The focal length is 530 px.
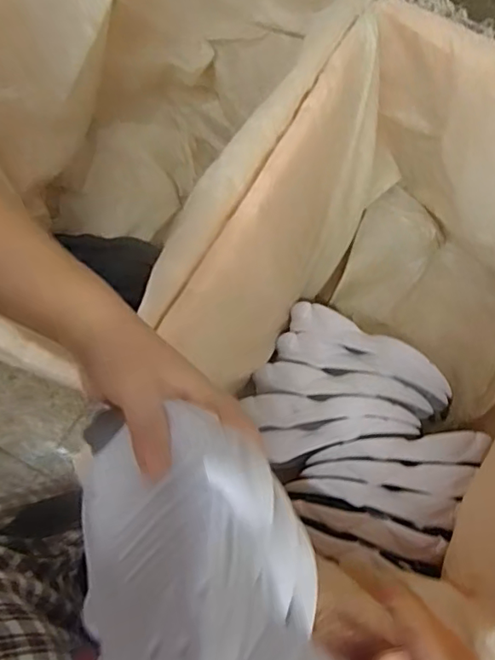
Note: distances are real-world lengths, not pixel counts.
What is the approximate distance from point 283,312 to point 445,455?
1.109 ft

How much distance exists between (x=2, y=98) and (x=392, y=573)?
2.736 ft

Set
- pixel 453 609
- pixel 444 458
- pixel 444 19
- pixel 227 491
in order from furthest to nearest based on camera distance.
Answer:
pixel 444 458 > pixel 444 19 > pixel 453 609 > pixel 227 491

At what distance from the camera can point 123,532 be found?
302 mm

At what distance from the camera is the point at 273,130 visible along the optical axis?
0.635 metres

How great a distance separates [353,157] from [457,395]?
0.419 meters

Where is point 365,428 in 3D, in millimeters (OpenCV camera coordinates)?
(191, 159, 792)

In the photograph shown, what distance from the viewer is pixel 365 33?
656 mm

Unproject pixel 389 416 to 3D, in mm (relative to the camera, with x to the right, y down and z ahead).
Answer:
(229, 140, 794)

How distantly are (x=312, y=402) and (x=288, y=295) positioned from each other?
0.170 meters

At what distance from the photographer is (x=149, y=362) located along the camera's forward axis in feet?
1.135

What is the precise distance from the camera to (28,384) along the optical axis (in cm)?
146.9

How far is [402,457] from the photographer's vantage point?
30.39 inches

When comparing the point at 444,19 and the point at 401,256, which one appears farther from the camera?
the point at 401,256

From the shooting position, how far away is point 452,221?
83.8 cm

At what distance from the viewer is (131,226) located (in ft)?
3.325

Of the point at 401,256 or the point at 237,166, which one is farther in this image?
the point at 401,256

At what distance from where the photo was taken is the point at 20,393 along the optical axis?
1476mm

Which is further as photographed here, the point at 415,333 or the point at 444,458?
the point at 415,333

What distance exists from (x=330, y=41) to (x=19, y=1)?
0.419m

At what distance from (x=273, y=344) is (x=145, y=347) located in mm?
557

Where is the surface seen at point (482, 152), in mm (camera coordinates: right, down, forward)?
(325, -235, 701)

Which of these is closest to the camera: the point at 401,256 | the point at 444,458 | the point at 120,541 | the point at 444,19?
the point at 120,541
